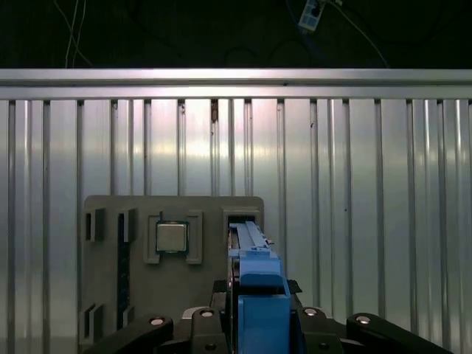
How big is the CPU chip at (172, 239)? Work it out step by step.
Actual size ≈ 3.3 cm
Endpoints: (172, 222), (172, 252)
Size in pixels = 252 − 222 = 30 px
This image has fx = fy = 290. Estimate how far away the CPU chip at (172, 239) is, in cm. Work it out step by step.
Depth = focal length × actual size / size in pixels = 290 × 3.3 / 30 = 31.9 cm
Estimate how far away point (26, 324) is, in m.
0.338
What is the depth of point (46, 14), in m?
1.180
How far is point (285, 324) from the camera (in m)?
0.113
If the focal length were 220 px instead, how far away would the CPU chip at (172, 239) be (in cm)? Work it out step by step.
Depth = focal length × actual size / size in pixels = 220 × 3.3 / 30 = 24.2 cm
